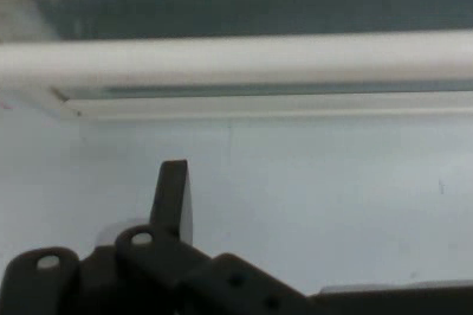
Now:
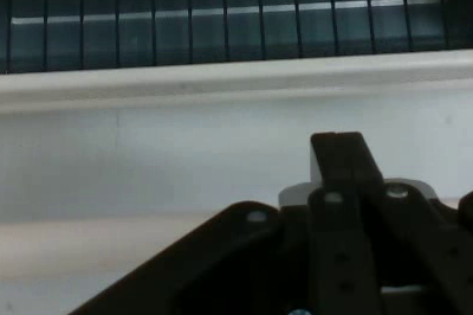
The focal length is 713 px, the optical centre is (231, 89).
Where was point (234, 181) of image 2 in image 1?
[325, 195]
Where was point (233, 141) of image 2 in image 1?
[324, 161]
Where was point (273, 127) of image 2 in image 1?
[357, 150]
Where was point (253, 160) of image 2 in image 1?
[340, 177]
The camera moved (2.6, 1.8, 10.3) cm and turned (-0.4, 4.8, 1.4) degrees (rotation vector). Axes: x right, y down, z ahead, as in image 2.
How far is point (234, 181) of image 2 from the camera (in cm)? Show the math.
In image 1: (325, 195)
Lens distortion: small
Without the rotation = (325, 195) rotated by (0.4, -4.8, -1.4) degrees = (267, 188)
Disparity in x = 267 - 234 = 33 px
Pixels from centre = 267 - 231 = 36 px
Depth = (focal length · move right - pixels from centre · move ahead) / disparity = (713 · 2.6 - 36 · 10.3) / 33 = (1853.8 - 370.8) / 33 = 1483 / 33 = 44.9 cm
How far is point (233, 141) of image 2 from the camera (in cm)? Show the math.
In image 1: (324, 161)
Lens distortion: small
Without the rotation = (324, 161) rotated by (0.4, -4.8, -1.4) degrees = (265, 154)
Disparity in x = 265 - 233 = 32 px
Pixels from centre = 265 - 231 = 34 px
Depth = (focal length · move right - pixels from centre · move ahead) / disparity = (713 · 2.6 - 34 · 10.3) / 32 = (1853.8 - 350.2) / 32 = 1503.6 / 32 = 47.0 cm
